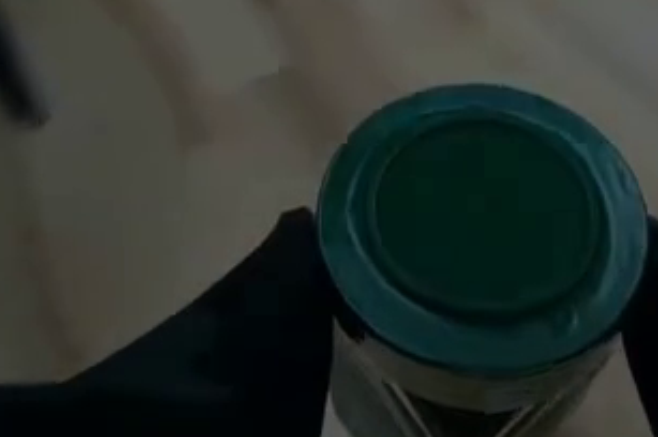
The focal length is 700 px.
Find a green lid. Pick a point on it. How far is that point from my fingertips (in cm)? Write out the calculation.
Where the fingertips would meet: at (489, 241), depth ≈ 10.9 cm
Green lid: at (481, 206), depth ≈ 9.3 cm
Ahead = object depth - fingertip depth = 9.3 - 10.9 = -1.6 cm
Right of the fingertips ≈ -0.3 cm
Down from the fingertips ≈ -0.7 cm
Total distance = sqrt(ahead^2 + right^2 + down^2) = sqrt((-1.6)^2 + (-0.3)^2 + (-0.7)^2) = 1.8 cm
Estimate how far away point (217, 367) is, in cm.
6.1
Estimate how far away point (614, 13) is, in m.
0.36
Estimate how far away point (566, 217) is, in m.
0.09
